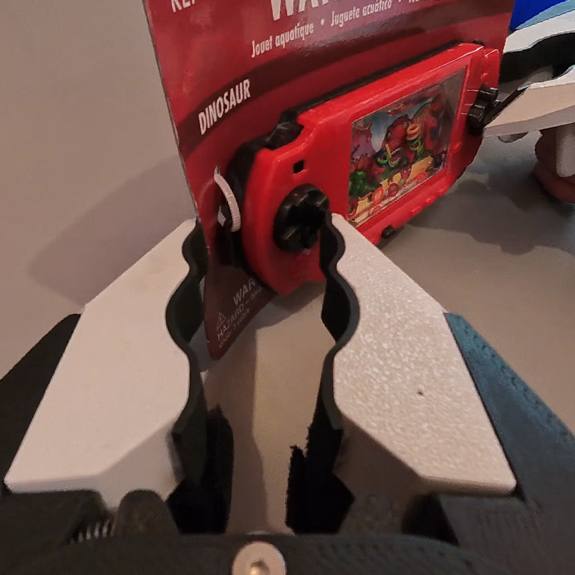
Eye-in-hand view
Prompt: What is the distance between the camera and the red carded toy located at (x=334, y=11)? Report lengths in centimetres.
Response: 13.0 centimetres

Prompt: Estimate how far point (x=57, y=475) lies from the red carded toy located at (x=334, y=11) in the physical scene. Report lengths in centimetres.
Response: 13.7 centimetres

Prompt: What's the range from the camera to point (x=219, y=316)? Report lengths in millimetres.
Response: 156 millimetres

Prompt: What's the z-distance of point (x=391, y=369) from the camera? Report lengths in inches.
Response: 3.2 inches

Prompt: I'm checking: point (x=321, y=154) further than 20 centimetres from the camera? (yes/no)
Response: no

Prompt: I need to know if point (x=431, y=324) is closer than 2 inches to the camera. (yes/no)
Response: no

